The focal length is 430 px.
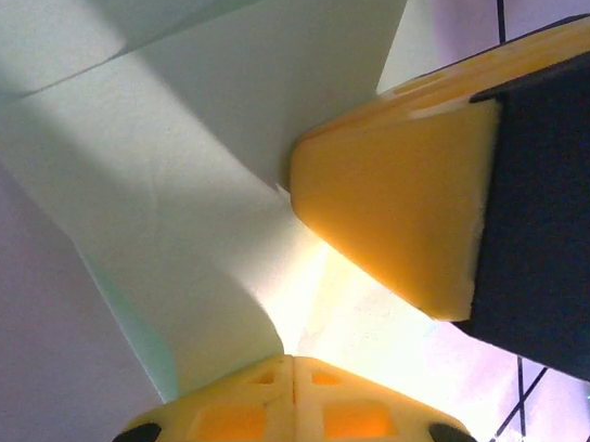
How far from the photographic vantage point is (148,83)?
0.067 m

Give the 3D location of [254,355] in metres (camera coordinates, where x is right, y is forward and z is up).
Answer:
(-0.009, 0.089, -0.028)

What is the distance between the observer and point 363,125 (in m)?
0.071

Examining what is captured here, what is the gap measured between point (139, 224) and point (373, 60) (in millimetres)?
64

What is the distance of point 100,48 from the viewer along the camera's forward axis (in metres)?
0.062

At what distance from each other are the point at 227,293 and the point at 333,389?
0.026 m

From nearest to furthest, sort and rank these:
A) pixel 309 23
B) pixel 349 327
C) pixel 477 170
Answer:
pixel 477 170 → pixel 309 23 → pixel 349 327

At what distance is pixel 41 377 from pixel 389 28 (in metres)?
0.099

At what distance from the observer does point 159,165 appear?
0.070 m

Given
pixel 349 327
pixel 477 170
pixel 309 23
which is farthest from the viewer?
pixel 349 327

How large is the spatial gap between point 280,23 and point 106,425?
0.078 metres

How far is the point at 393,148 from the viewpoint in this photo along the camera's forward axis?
64mm

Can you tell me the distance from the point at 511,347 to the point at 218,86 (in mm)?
63

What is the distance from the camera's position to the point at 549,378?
20.6cm

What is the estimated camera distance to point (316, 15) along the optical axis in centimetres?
8.6

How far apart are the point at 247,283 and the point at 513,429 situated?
16.5 cm

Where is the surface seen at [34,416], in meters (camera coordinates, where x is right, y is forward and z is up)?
(-0.040, 0.063, -0.030)

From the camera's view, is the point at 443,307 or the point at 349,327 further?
the point at 349,327

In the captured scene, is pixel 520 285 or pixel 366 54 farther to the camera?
pixel 366 54

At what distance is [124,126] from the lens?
0.066m

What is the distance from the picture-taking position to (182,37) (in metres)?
0.069

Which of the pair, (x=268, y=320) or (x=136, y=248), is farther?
(x=268, y=320)

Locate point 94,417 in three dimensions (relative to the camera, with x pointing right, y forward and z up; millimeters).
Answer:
(-33, 69, -33)
